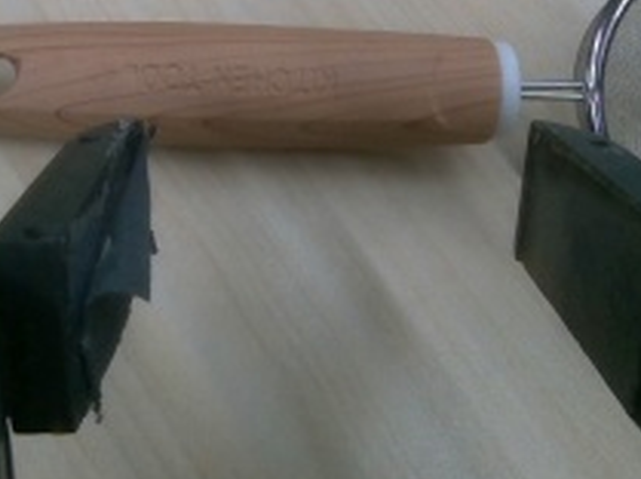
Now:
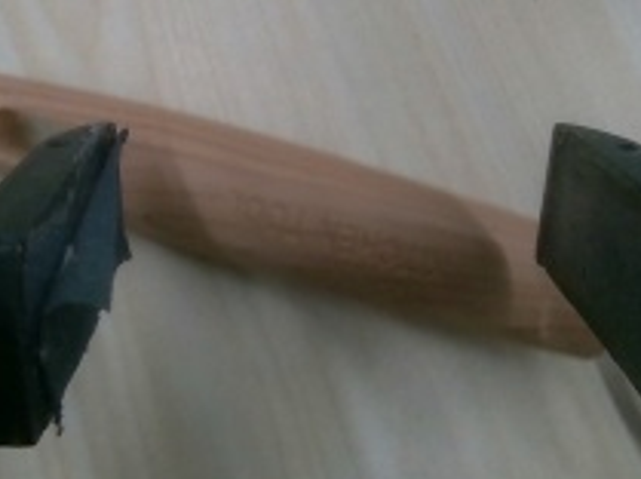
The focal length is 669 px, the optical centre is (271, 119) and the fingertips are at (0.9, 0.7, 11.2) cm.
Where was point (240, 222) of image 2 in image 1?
[142, 90]
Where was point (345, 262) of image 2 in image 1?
[245, 100]
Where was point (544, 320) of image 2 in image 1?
[436, 106]
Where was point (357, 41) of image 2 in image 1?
out of view
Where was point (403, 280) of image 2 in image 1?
[302, 102]
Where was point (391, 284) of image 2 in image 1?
[293, 108]
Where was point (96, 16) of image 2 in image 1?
out of view
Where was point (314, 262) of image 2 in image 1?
[219, 109]
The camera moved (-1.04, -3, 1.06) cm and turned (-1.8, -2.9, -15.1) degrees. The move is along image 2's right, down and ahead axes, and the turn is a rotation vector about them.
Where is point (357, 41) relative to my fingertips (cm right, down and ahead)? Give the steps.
In image 1: out of view, so can't triangulate
Estimated depth ≈ 15.2 cm
Right of the camera = (x - centre x) × depth / focal length = (357 - 271) × 15.2 / 669 = 2.0 cm
Down from the camera = (y - centre y) × depth / focal length = (41 - 119) × 15.2 / 669 = -1.8 cm
From the fingertips = (right, down, depth) - fingertips = (2.0, -1.8, 15.2) - (0.9, 0.7, 11.2) = (1.1, -2.5, 4.0) cm
Between the fingers? no
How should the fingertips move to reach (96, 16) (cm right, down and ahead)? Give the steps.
In image 1: out of view, so can't triangulate
Estimated depth ≈ 13.9 cm
Right of the camera = (x - centre x) × depth / focal length = (96 - 271) × 13.9 / 669 = -3.6 cm
Down from the camera = (y - centre y) × depth / focal length = (16 - 119) × 13.9 / 669 = -2.1 cm
From the fingertips = (right, down, depth) - fingertips = (-3.6, -2.1, 13.9) - (0.9, 0.7, 11.2) = (-4.5, -2.8, 2.7) cm
Between the fingers? no
